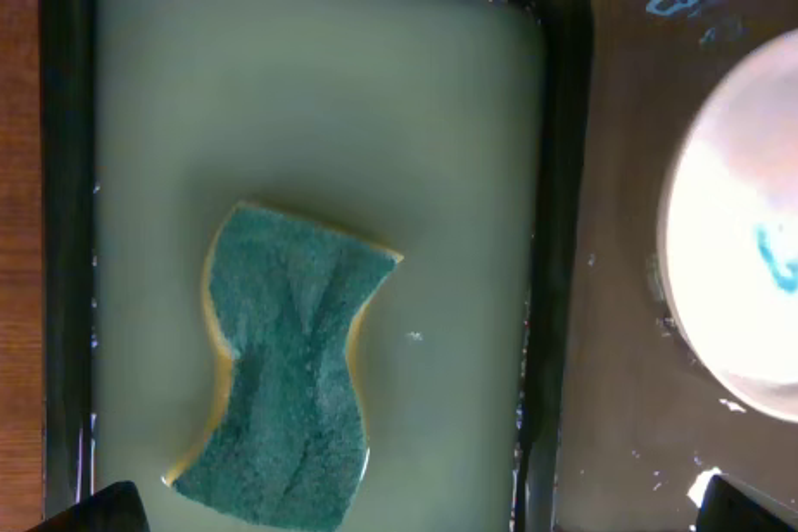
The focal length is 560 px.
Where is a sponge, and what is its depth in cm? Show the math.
Location: (289, 370)
Edge pixels: (254, 524), (315, 221)
Size in the image = √((315 − 254)² + (524 − 221)²) = 309 px
True size ≈ 12.0 cm
Distance = focal length × true size / size in the image = 560 × 12.0 / 309 = 21.7 cm
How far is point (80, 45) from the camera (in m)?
0.20
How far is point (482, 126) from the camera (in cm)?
24.2
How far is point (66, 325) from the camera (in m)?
0.21
